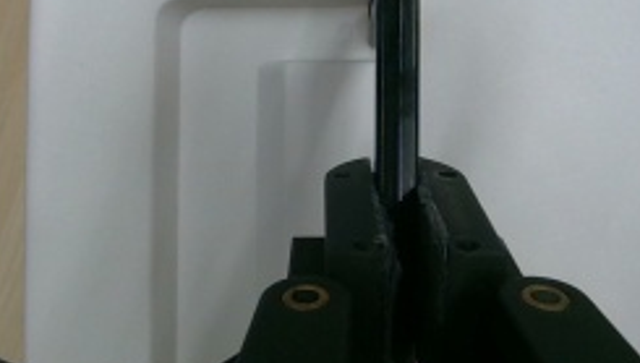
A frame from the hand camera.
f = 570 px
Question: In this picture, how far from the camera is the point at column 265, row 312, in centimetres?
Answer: 6.9 centimetres.

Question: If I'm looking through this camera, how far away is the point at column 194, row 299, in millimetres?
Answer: 136 millimetres.

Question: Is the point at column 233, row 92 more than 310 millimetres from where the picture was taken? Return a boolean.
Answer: False

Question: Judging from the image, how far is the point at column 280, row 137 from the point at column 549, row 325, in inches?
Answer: 3.3 inches.

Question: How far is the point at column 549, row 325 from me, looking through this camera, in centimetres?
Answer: 6.6 centimetres.

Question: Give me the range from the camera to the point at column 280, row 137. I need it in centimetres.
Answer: 13.5 centimetres.

